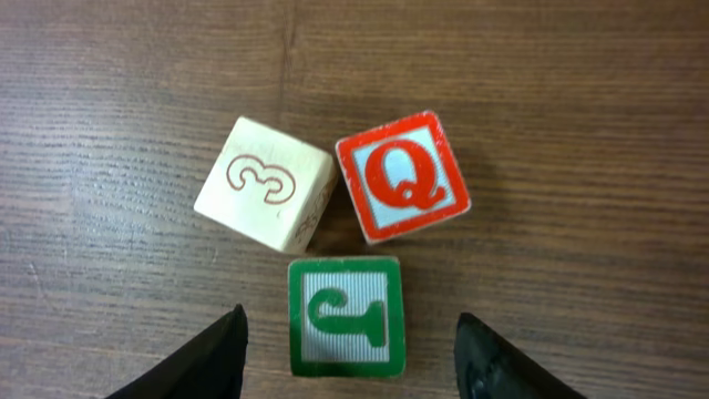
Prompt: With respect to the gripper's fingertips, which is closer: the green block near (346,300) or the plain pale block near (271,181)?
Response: the green block

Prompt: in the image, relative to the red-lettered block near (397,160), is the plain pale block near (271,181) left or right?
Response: left

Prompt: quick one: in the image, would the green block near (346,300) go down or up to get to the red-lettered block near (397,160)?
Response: up

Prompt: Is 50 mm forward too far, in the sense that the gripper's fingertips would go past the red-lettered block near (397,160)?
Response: yes

